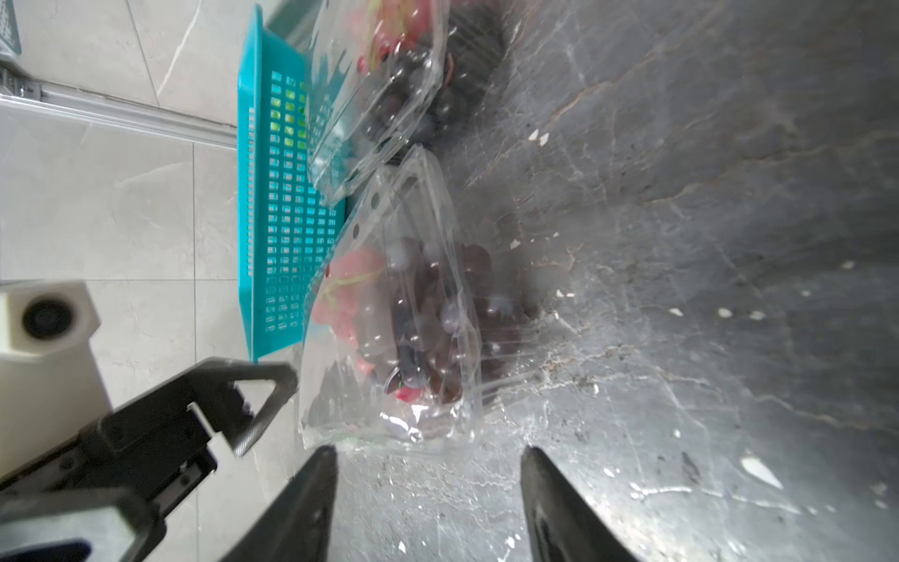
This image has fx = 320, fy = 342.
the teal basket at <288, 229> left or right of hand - left
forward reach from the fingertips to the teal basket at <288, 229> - 26.7 centimetres
